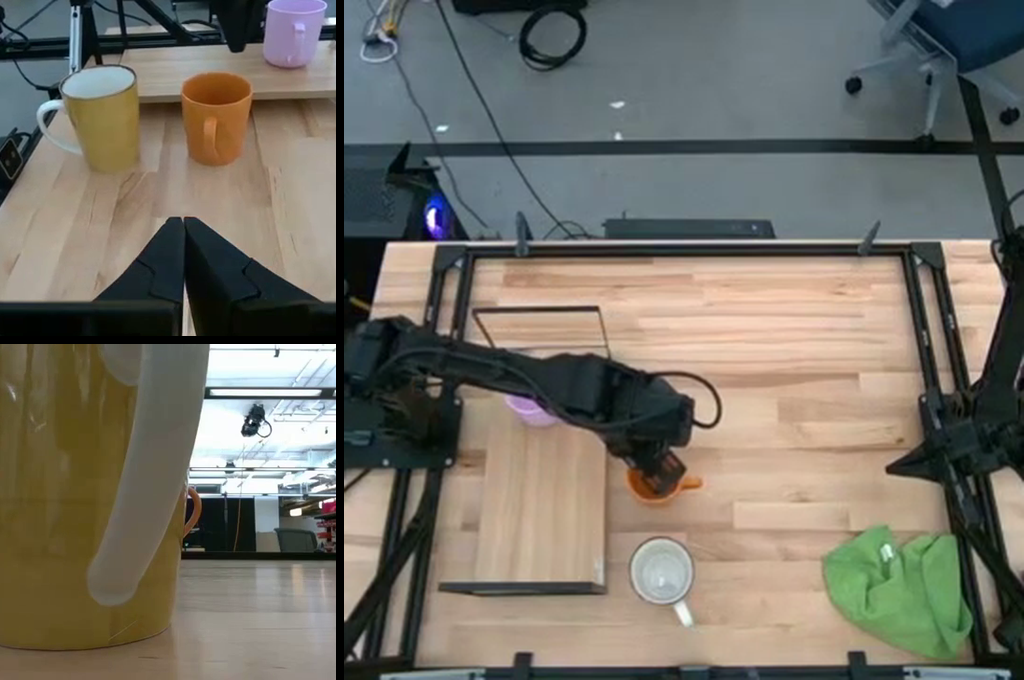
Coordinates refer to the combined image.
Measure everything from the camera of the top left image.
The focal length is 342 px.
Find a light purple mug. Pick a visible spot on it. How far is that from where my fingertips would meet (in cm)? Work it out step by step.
Where the fingertips would meet: pixel (186, 230), depth ≈ 10.9 cm
Light purple mug: pixel (293, 29), depth ≈ 50.3 cm
Forward = object depth − fingertip depth = 50.3 − 10.9 = 39.4 cm
Right of the fingertips ≈ 19.8 cm
Down from the fingertips ≈ -23.1 cm
Straight-line distance = √(forward² + right² + down²) = √(39.4² + 19.8² + (-23.1)²) = 49.8 cm
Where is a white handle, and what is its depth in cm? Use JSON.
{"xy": [42, 112], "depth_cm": 41.7}
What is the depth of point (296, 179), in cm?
42.6
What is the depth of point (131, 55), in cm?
65.8
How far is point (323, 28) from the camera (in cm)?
73.5
